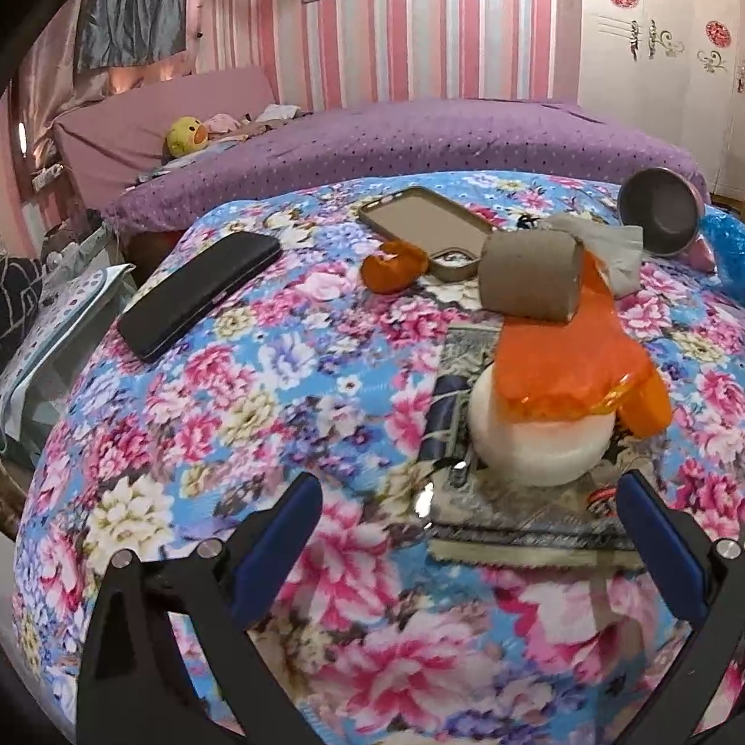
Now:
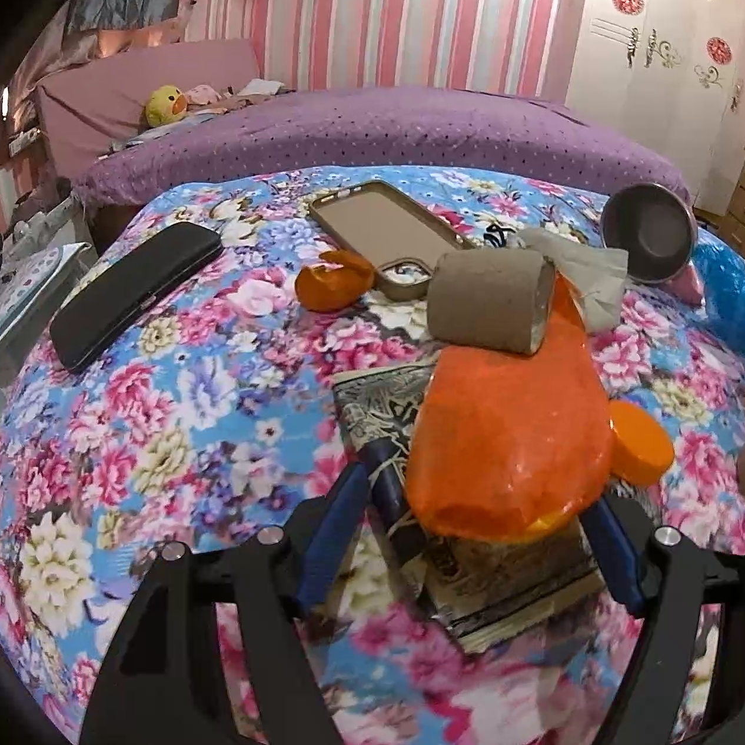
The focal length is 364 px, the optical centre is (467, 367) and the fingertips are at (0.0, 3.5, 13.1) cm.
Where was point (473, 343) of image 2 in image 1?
[517, 311]
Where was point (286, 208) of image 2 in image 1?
[336, 215]
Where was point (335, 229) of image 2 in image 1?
[386, 229]
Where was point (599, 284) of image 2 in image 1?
[619, 256]
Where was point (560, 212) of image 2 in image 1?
[581, 202]
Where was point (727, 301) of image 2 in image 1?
[734, 263]
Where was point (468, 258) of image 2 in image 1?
[511, 240]
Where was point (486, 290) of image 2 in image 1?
[529, 265]
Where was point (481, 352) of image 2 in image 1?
[526, 317]
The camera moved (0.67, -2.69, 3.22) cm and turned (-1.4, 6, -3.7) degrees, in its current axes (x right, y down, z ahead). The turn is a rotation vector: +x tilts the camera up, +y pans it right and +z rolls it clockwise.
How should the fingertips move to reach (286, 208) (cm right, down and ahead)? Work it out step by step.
In image 1: (336, 215)
Lens distortion: too large to triangulate
Depth: about 26.2 cm
Right of the camera: about -15.5 cm
Down from the camera: about -13.6 cm
From the fingertips = (right, down, depth) - fingertips = (-15.5, -13.6, 26.2) - (0.0, 3.5, 13.1) = (-15.5, -17.1, 13.1) cm
Between the fingers? no
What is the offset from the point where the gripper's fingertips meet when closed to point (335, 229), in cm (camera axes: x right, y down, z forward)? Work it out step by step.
In image 1: (386, 229)
Lens distortion: too large to triangulate
Depth: about 23.5 cm
Right of the camera: about -9.4 cm
Down from the camera: about -9.8 cm
From the fingertips = (right, down, depth) - fingertips = (-9.4, -9.8, 23.5) - (0.0, 3.5, 13.1) = (-9.4, -13.3, 10.4) cm
Between the fingers? no
